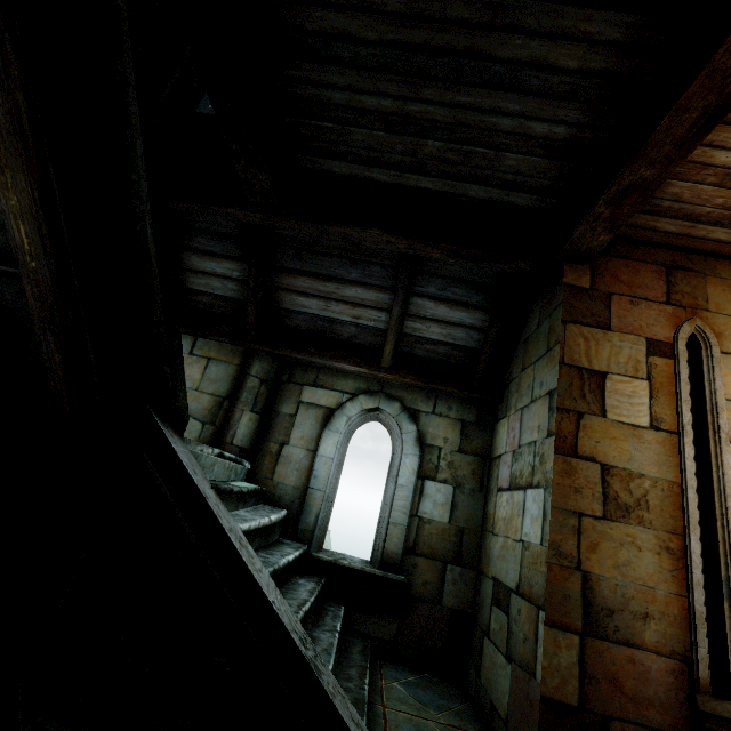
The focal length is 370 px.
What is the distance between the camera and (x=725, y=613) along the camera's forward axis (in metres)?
2.69

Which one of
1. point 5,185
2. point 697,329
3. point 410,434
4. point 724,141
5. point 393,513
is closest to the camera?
point 5,185

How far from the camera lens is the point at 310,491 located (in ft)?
15.3

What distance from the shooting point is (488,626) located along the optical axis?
3.66m

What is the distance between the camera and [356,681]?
10.1 feet

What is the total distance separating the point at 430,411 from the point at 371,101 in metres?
3.56

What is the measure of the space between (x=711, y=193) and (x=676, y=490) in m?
2.53

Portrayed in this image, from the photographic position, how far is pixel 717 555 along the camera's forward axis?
283 centimetres

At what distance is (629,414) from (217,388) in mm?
4610

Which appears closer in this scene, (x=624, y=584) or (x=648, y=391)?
(x=624, y=584)

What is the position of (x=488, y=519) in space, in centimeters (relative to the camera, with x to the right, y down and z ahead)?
(146, 182, 434)

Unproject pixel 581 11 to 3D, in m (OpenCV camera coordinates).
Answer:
(1.34, -2.19, 2.27)

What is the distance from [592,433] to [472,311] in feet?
6.48

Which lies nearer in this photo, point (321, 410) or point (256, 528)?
point (256, 528)

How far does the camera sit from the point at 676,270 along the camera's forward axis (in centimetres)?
370

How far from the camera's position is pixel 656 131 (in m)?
2.45

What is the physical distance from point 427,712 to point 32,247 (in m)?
4.59

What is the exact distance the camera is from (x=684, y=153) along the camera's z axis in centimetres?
254

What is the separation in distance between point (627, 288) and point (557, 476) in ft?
6.75

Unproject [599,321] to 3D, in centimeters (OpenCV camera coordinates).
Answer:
(224, -42, 351)

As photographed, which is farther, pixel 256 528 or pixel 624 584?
pixel 256 528

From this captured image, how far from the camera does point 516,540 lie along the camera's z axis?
3.43m

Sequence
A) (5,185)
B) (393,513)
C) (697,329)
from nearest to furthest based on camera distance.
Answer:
1. (5,185)
2. (697,329)
3. (393,513)
